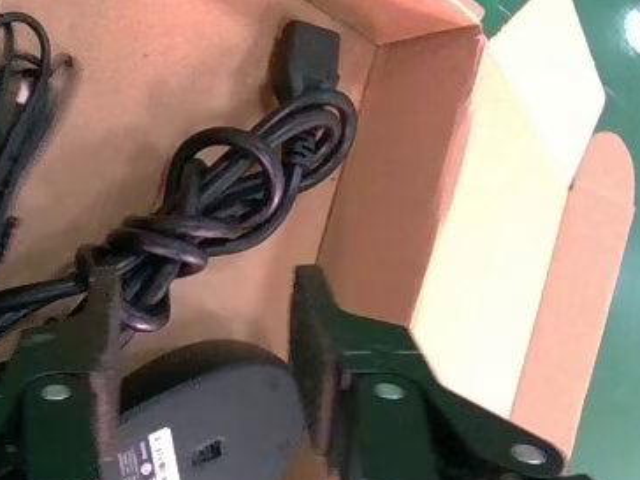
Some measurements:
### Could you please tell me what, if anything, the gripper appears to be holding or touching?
Nothing clearly gripped; a dark mouse-like object sits between the jaws.

### Which lies at a shorter distance from the camera: pixel (609, 269) or the black mouse @ (206, 429)?
the black mouse @ (206, 429)

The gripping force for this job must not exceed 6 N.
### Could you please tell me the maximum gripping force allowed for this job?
6 N

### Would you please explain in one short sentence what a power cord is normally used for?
It carries electricity from an outlet to a device.

### Can you see whether pixel (509, 470) or pixel (155, 16) is farther from the camera?
pixel (155, 16)

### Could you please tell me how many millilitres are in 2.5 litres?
2500 millilitres

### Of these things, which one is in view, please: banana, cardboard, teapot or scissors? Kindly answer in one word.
Cardboard

### Need depth of pixel (487, 331) from the camera. (Unit: inches) Roughly is fine.
16 in

### Could you check if pixel (345, 269) is closer to the camera than 6 in?
no

